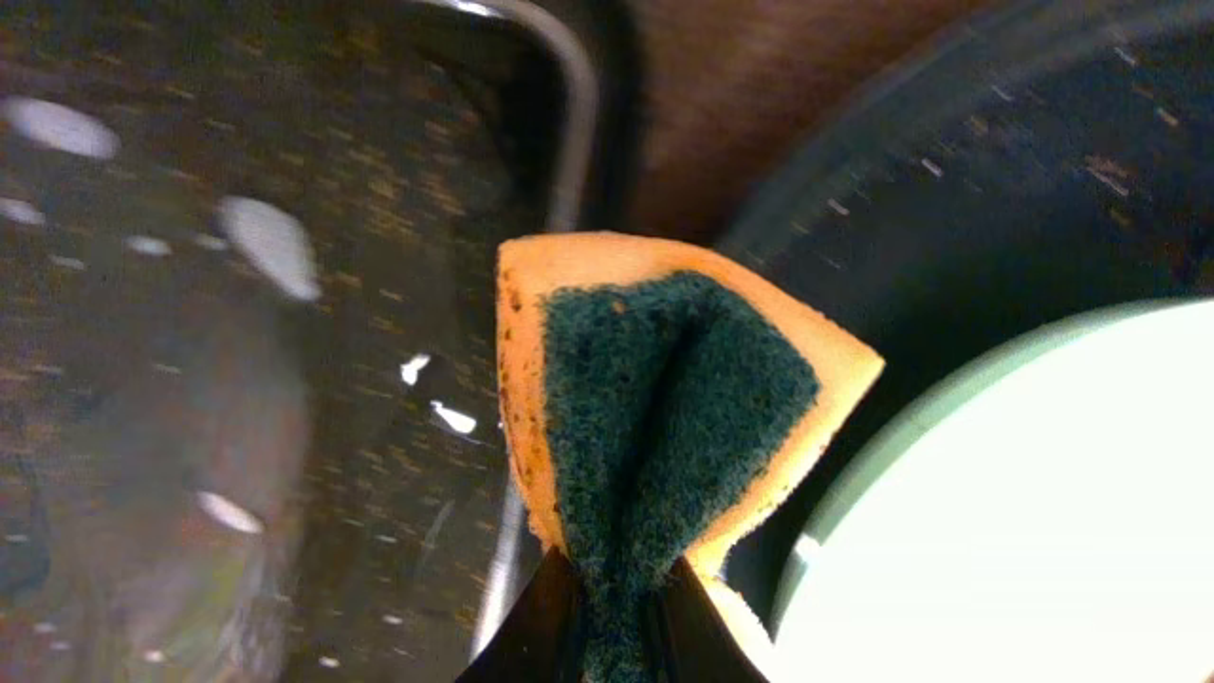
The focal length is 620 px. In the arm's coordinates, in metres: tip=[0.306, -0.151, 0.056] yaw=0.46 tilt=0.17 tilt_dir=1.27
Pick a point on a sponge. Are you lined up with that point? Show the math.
Sponge: pixel (685, 382)
Spot straight below the gripper: (579, 396)
Gap right in the image ≈ 0.010 m
Gap up in the image ≈ 0.032 m
Image right, in the arm's axes = (cos(yaw), sin(yaw)) = (cos(0.46), sin(0.46)) = (0.896, 0.444)
Image up, in the arm's axes = (-sin(yaw), cos(yaw)) = (-0.444, 0.896)
Move = gap right · image right + gap up · image up = 0.010 · (0.896, 0.444) + 0.032 · (-0.444, 0.896) = (-0.005, 0.033) m
Target = tip + move = (0.306, -0.151) + (-0.005, 0.033) = (0.301, -0.118) m
Distance to move = √((-0.005)² + 0.033²) = 0.033 m
Lined up (within 0.02 m)? 0.033 ≥ 0.02, so no
